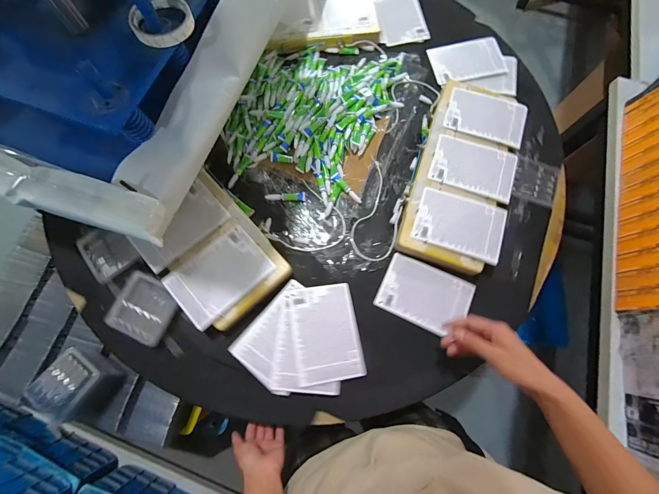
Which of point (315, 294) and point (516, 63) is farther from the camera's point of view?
point (516, 63)

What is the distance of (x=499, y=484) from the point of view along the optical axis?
243mm

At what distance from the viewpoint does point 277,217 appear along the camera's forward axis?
24.14 inches

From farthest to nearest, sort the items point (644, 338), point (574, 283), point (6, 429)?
point (574, 283), point (6, 429), point (644, 338)

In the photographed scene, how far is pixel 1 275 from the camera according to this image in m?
0.70

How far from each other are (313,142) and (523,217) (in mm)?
480

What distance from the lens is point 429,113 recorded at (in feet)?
2.22

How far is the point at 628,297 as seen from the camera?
562mm

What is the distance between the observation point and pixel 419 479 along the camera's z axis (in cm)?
27.0

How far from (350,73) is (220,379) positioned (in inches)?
28.33

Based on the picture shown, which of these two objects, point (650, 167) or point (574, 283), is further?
point (574, 283)

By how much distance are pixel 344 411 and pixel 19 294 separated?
2.537ft

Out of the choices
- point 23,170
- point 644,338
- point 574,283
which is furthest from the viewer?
point 574,283

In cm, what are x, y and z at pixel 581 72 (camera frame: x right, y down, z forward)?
(147.0, -102.1, 173.0)

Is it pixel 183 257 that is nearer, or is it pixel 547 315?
pixel 183 257

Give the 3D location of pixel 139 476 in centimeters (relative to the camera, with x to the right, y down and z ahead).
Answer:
(-39.9, 48.0, 61.9)

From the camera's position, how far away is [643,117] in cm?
65.7

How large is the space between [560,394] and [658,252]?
15.79 inches

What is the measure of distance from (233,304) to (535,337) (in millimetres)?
1332

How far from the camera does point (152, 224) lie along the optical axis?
44.6 centimetres

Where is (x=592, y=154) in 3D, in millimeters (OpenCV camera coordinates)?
(952, -336, 1075)

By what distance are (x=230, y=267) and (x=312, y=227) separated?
7.08 inches

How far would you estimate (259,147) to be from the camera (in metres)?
0.64
